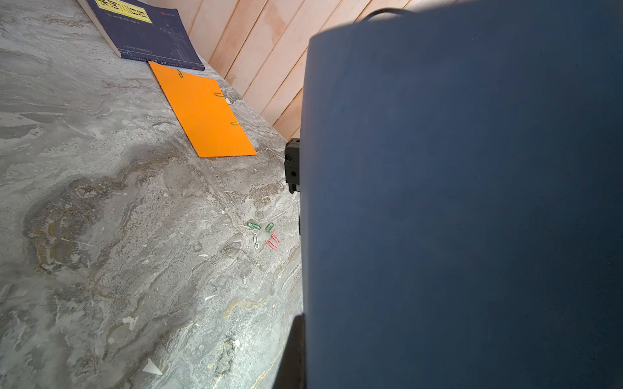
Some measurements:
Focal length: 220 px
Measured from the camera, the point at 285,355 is 0.07 meters away.
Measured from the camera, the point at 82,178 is 0.25 meters away.
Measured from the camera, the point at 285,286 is 0.37 meters away.
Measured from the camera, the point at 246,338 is 0.29 meters away.
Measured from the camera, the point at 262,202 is 0.44 meters away.
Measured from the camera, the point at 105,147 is 0.29 meters away.
